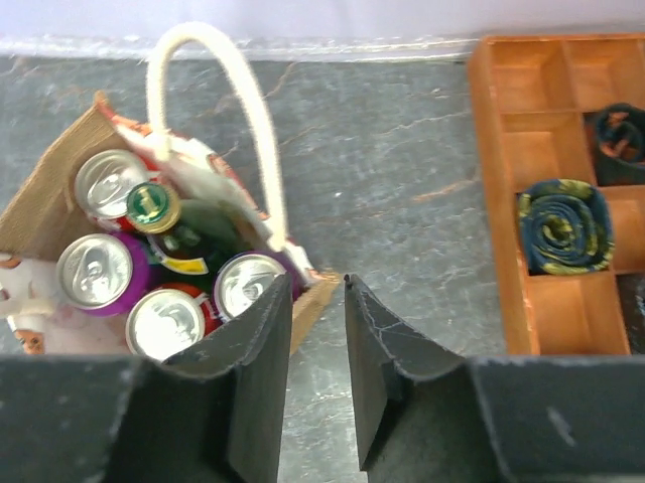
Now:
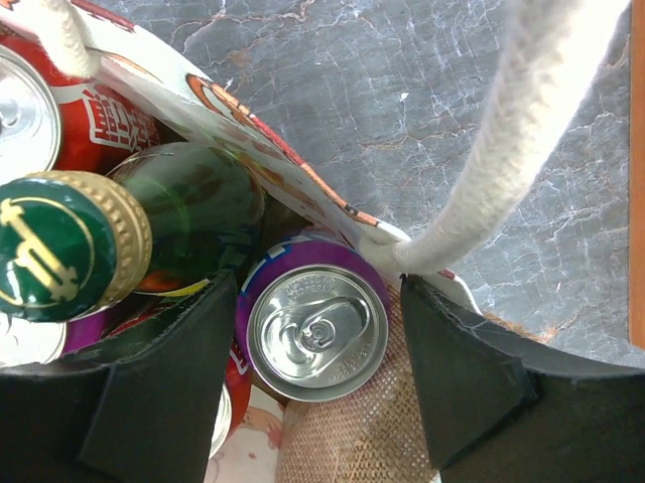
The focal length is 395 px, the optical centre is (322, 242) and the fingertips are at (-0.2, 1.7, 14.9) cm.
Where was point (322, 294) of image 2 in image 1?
[256, 271]
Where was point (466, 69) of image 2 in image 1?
[376, 180]
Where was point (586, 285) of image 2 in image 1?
[470, 322]
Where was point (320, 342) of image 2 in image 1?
[254, 295]
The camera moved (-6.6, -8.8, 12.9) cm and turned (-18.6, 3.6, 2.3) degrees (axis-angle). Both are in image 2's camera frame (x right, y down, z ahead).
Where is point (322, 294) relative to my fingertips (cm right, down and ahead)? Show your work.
Same point in image 1: (256, 271)
Lens distortion: small
Corrected for the turn = (256, 271) rotated by (18.6, -3.6, -2.3) degrees = (226, 143)
Parallax in y = 143 - 294 = -151 px
Pixels from centre = 143 - 242 = -99 px
Depth = (focal length × move down - pixels from centre × move ahead) / parallax = (395 × (-8.8) - (-99) × 12.9) / (-151) = (-3476 - (-1277.1)) / (-151) = -2198.9 / (-151) = 14.6 cm
Right of the camera = (x - centre x) × depth / focal length = (322 - 322) × 14.6 / 395 = 0.0 cm
Down from the camera = (y - centre y) × depth / focal length = (294 - 242) × 14.6 / 395 = 1.9 cm
From the fingertips = (right, down, depth) - fingertips = (0.0, 1.9, 14.6) - (-0.2, 1.7, 14.9) = (0.2, 0.2, -0.3) cm
If I closed now, would that point be between the fingertips? yes
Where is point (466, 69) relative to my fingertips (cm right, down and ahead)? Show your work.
Same point in image 1: (376, 180)
Lens distortion: small
Corrected for the turn = (376, 180) rotated by (18.6, -3.6, -2.3) degrees = (350, 35)
Parallax in x = 350 - 466 = -116 px
Pixels from centre = 350 - 322 = 28 px
Depth = (focal length × move right - pixels from centre × move ahead) / parallax = (395 × (-6.6) - 28 × 12.9) / (-116) = (-2607 - 361.2) / (-116) = -2968.2 / (-116) = 25.6 cm
Right of the camera = (x - centre x) × depth / focal length = (466 - 322) × 25.6 / 395 = 9.3 cm
Down from the camera = (y - centre y) × depth / focal length = (69 - 242) × 25.6 / 395 = -11.2 cm
From the fingertips = (right, down, depth) - fingertips = (9.3, -11.2, 25.6) - (-0.2, 1.7, 14.9) = (9.5, -12.9, 10.7) cm
If I closed now, would that point be between the fingertips? no
